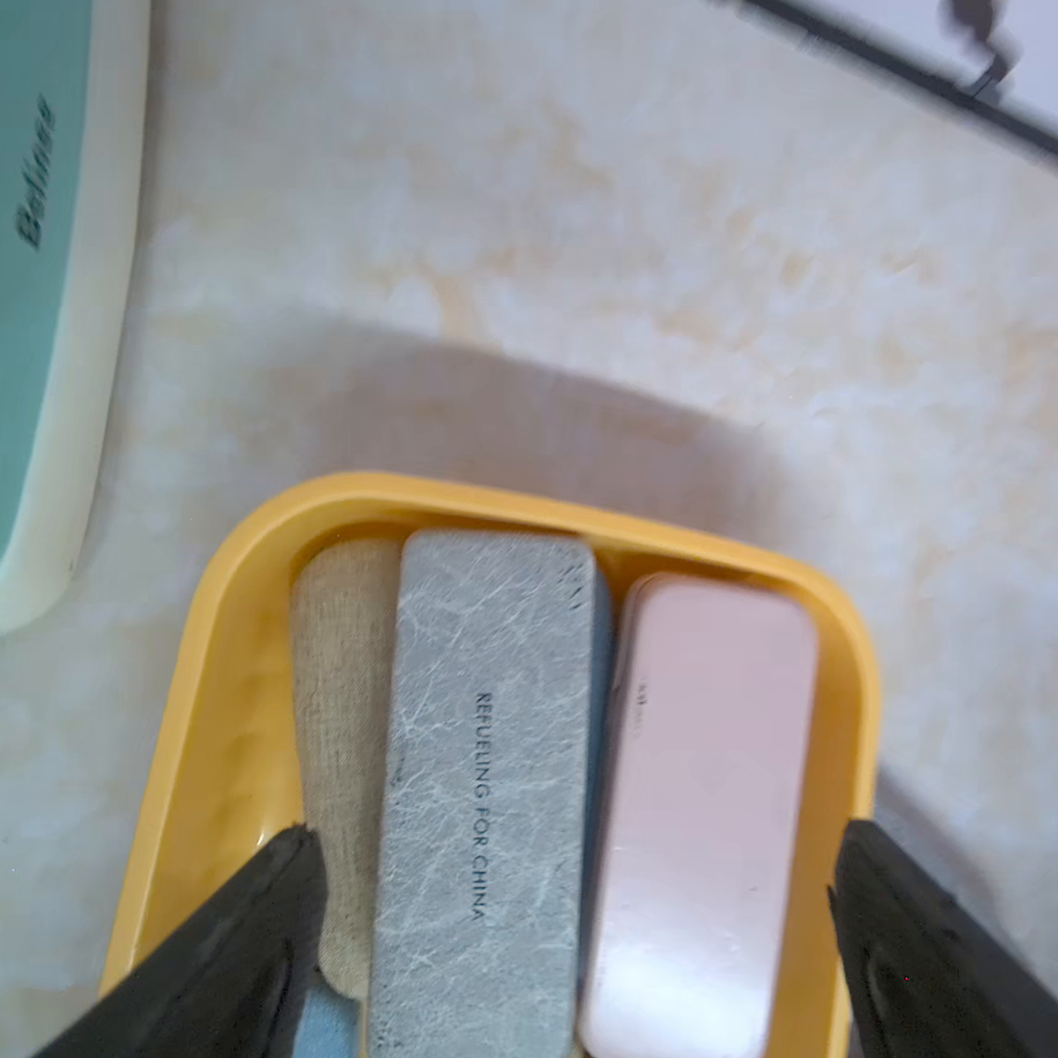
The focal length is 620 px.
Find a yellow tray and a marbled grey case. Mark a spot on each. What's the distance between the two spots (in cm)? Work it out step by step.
Yellow tray: at (226, 792), depth ≈ 20.9 cm
Marbled grey case: at (504, 611), depth ≈ 20.1 cm
Gap across the image ≈ 11.1 cm
Depth gap = 20.9 - 20.1 = 0.8 cm
Distance = √(gap across the image² + depth gap²) = √(11.1² + 0.8²) = 11.1 cm
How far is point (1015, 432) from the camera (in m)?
0.339
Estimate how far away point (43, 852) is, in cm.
22.8
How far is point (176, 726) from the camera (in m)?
0.176
